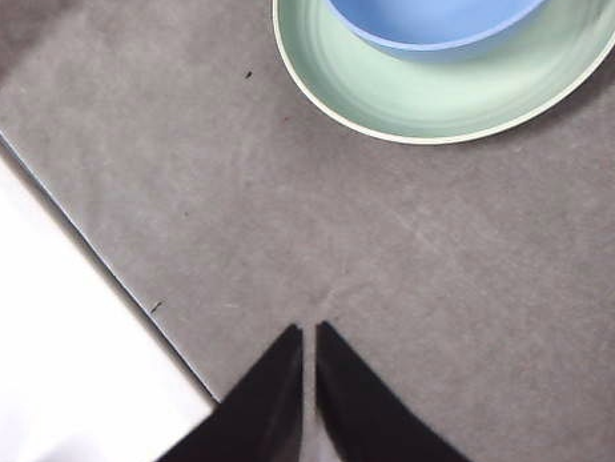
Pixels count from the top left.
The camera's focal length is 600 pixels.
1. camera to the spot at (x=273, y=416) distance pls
roughly 0.086 m
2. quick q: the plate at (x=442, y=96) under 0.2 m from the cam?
no
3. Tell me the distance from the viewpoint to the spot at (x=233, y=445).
roughly 0.079 m
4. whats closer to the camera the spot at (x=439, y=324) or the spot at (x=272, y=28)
the spot at (x=439, y=324)
